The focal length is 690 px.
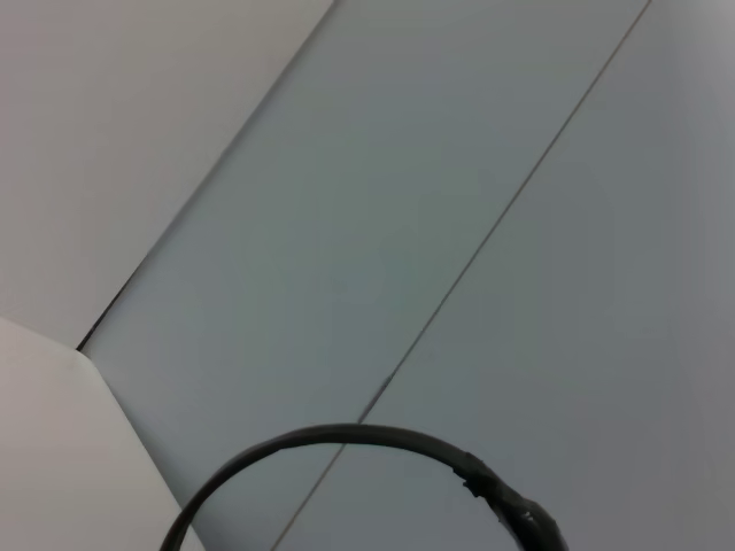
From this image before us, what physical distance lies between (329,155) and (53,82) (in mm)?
280

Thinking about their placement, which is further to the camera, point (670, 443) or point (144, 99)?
point (144, 99)

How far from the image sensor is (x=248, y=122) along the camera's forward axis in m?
0.834

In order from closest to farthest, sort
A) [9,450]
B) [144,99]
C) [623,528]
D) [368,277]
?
[623,528] → [9,450] → [368,277] → [144,99]

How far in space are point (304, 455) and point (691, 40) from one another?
0.443 meters

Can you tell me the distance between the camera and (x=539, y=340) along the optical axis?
0.488 m

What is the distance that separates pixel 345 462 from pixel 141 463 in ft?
0.702

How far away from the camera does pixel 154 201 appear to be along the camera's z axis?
80.3 centimetres

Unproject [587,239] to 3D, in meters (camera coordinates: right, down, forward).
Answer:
(0.152, -0.027, 0.501)

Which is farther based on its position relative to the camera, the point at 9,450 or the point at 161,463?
the point at 161,463

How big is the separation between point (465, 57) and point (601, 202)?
234mm

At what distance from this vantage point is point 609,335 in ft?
1.503

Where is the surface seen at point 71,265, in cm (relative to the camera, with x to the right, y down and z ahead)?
(-33.6, -1.3, 77.7)

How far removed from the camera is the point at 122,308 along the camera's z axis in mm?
821

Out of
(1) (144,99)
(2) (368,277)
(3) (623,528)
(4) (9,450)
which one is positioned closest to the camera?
(3) (623,528)

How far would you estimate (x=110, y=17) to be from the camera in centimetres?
70.6

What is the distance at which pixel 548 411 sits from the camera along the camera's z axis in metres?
0.460

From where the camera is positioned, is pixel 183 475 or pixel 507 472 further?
pixel 183 475

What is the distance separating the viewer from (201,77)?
30.76 inches

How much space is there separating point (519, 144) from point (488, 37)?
0.458 ft

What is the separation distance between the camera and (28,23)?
26.17 inches

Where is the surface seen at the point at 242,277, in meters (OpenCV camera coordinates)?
(-0.138, 0.000, 0.726)

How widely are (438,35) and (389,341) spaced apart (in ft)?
1.071
